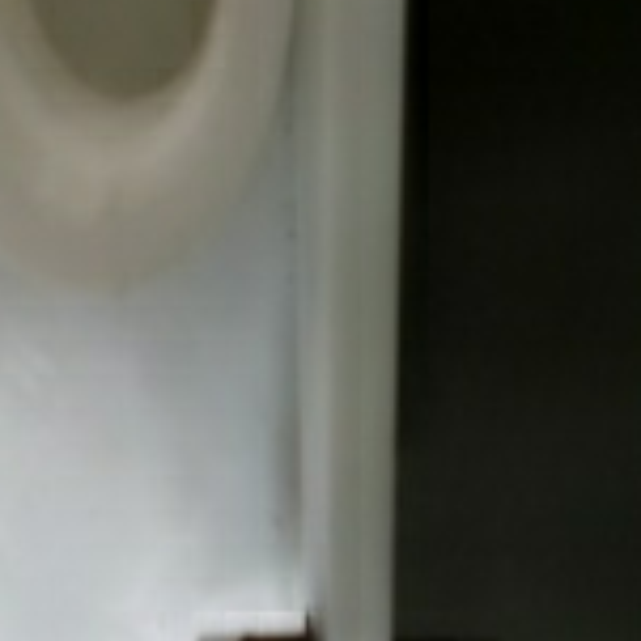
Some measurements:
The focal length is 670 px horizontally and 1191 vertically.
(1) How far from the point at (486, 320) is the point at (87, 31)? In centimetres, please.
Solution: Approximately 6.1 cm
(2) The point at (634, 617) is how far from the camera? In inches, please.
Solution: Approximately 4.5 in
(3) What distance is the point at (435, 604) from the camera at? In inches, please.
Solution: Approximately 4.2 in
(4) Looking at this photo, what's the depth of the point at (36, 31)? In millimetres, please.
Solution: Approximately 91 mm
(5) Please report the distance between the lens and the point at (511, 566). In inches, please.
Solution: Approximately 4.3 in
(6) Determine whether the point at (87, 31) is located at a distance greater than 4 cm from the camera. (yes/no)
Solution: Yes
